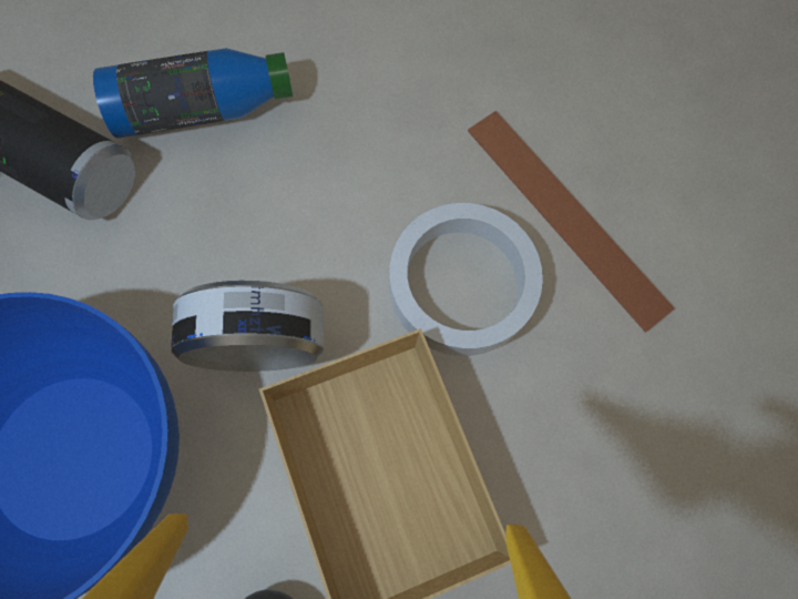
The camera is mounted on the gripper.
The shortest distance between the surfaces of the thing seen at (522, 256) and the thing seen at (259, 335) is 4.6 cm.
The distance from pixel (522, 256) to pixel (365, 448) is 15.8 cm.
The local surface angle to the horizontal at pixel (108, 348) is 61 degrees.
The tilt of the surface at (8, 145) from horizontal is 31 degrees.
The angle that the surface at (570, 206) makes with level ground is 0 degrees.
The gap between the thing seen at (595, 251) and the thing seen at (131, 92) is 12.7 cm.
